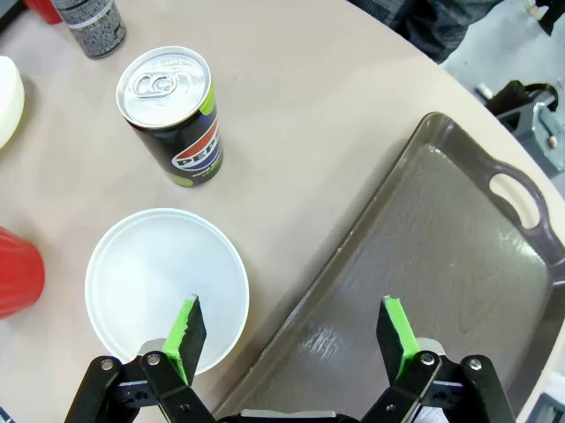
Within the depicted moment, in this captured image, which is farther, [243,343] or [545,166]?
[545,166]

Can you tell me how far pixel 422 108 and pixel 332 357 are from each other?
0.834ft

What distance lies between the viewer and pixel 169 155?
0.582ft

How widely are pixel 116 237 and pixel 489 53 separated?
199.5 cm

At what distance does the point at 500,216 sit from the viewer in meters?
0.29

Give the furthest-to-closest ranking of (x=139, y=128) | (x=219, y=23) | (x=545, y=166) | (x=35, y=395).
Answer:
(x=545, y=166) > (x=219, y=23) > (x=35, y=395) > (x=139, y=128)

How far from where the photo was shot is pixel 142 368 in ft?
0.27

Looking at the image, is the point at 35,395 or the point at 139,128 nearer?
the point at 139,128

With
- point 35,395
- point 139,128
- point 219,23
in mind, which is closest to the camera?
point 139,128

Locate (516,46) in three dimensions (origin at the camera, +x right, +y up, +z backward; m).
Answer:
(1.472, 1.110, -1.461)

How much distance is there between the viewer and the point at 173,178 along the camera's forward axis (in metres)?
0.23

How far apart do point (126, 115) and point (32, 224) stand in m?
0.18

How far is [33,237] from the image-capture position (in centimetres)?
22.6

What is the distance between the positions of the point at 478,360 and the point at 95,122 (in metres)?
0.32

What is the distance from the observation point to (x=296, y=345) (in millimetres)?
239

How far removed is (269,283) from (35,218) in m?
0.22

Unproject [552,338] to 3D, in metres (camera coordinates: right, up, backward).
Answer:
(0.301, -0.136, -0.254)

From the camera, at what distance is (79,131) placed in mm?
246

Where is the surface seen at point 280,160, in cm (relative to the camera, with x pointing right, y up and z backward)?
(-0.6, 4.9, -26.6)

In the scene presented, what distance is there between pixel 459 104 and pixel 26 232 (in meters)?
0.46

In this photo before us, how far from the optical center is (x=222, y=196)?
0.26 m

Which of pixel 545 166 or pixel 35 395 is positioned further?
pixel 545 166

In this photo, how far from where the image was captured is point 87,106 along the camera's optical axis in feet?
0.82
